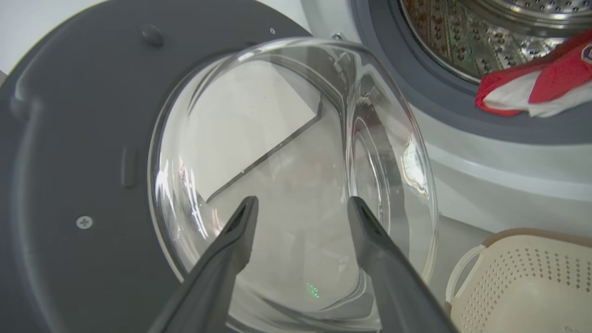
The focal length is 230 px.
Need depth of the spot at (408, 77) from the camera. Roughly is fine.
about 12 in

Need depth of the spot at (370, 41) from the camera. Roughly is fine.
about 11 in

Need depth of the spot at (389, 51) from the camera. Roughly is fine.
about 11 in

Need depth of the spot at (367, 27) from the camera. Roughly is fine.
about 11 in

